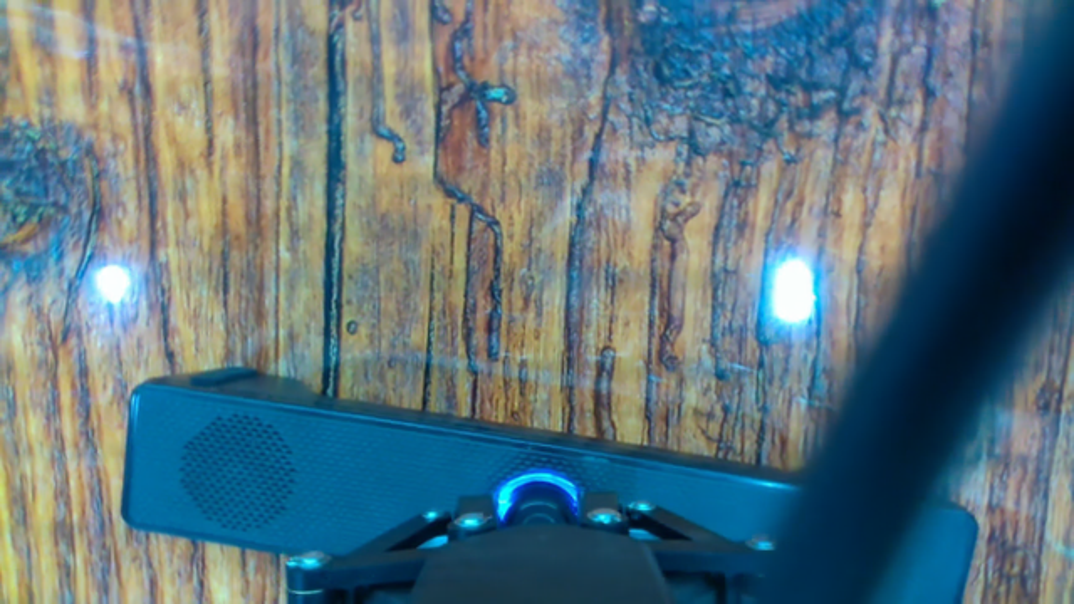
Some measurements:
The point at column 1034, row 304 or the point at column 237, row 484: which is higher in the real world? It's the point at column 237, row 484.
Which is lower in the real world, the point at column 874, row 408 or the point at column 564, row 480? It's the point at column 874, row 408.
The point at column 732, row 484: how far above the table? It's 5.7 cm up.
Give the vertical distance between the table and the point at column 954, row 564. It's 7.0 cm up.
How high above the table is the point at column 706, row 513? Its height is 5.6 cm.
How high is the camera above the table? The camera is at 32.2 cm.
